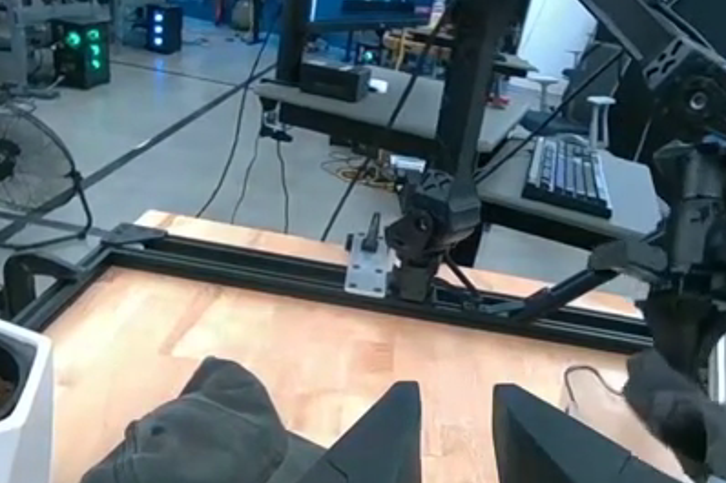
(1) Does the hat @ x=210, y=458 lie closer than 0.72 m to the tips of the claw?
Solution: yes
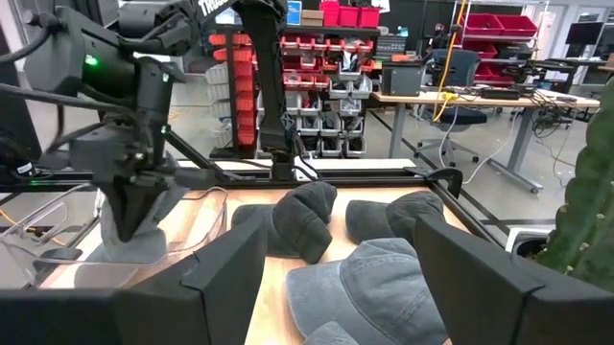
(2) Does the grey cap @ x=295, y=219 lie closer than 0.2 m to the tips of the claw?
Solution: no
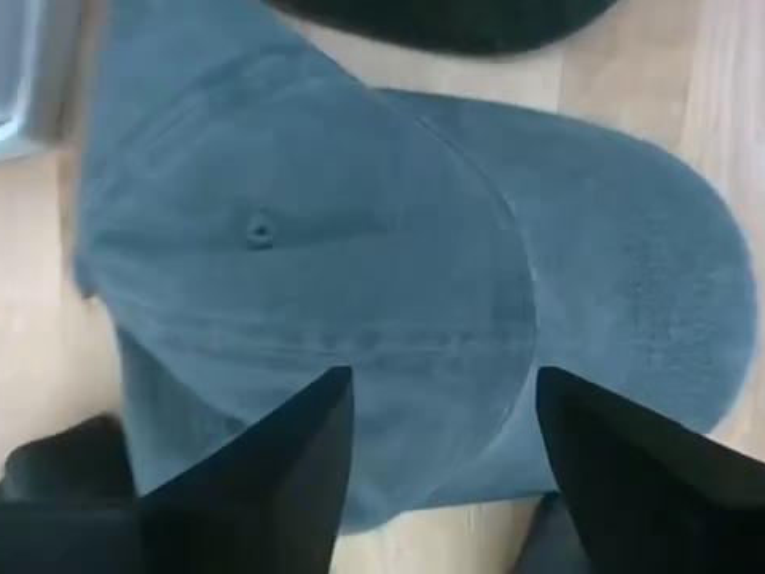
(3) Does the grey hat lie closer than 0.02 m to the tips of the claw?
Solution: no
